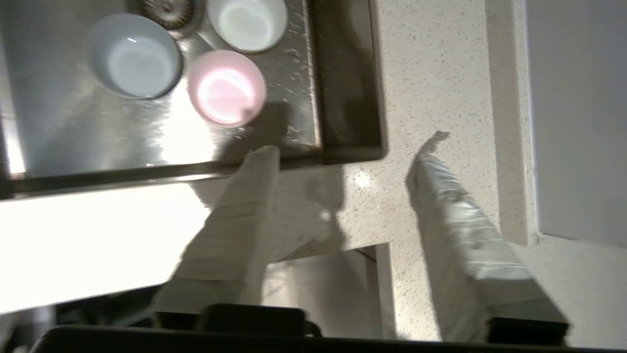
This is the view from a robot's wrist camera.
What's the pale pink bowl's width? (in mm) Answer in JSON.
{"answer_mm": 129}
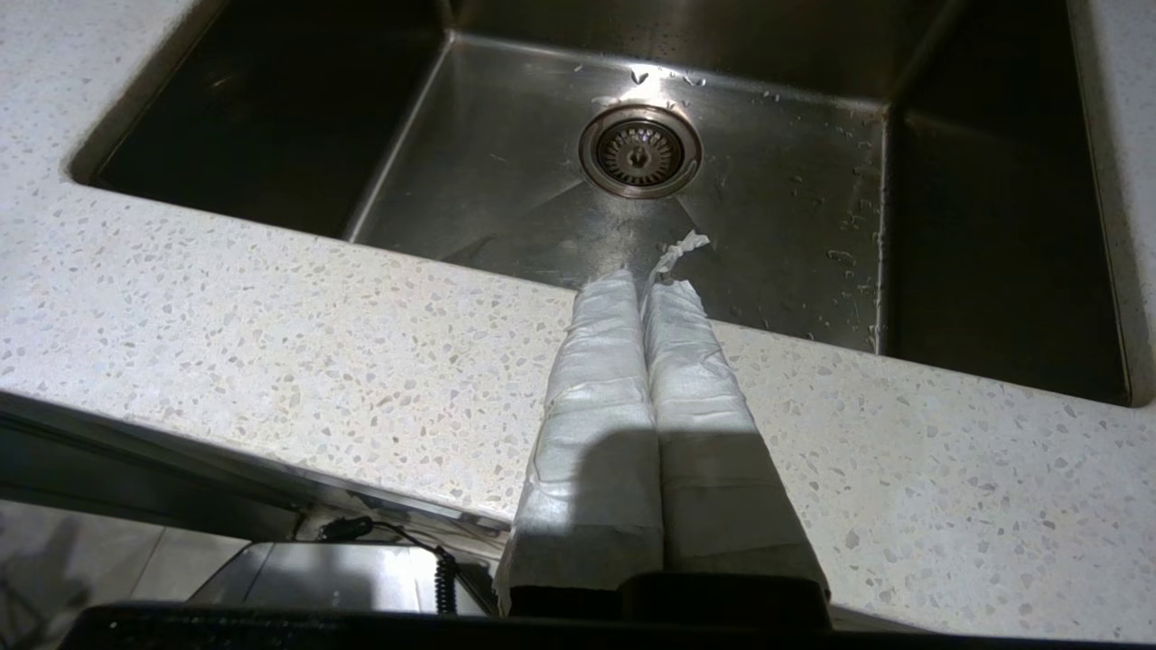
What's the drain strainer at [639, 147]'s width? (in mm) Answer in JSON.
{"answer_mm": 118}
